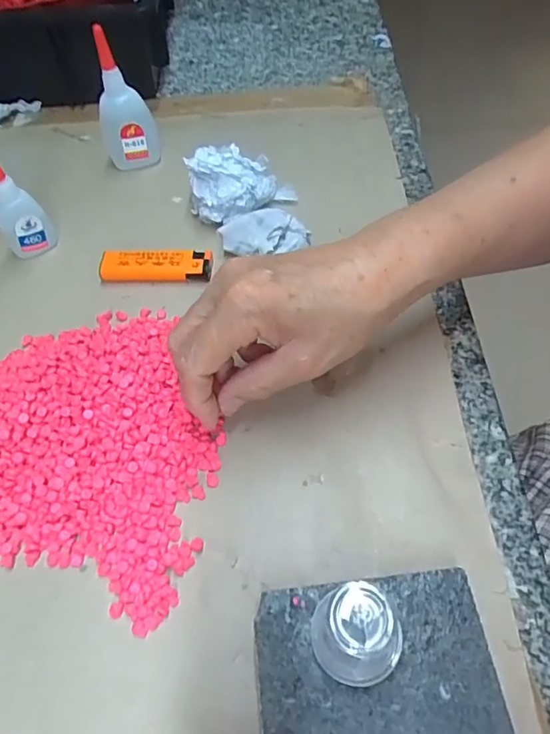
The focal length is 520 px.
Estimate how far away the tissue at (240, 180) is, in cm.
40.7
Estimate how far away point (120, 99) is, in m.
0.421
